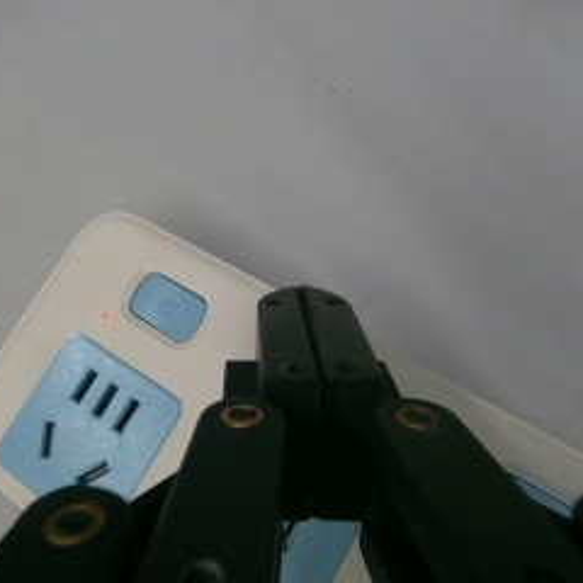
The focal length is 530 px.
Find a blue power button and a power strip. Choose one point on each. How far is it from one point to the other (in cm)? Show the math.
Blue power button: at (168, 307), depth ≈ 12.1 cm
Power strip: at (100, 382), depth ≈ 11.9 cm
Gap across the image ≈ 2.3 cm
Depth gap = 12.1 - 11.9 = 0.2 cm
Distance = √(gap across the image² + depth gap²) = √(2.3² + 0.2²) = 2.3 cm
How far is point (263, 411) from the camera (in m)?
0.07
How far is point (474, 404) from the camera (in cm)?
10.2
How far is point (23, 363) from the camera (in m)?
0.12
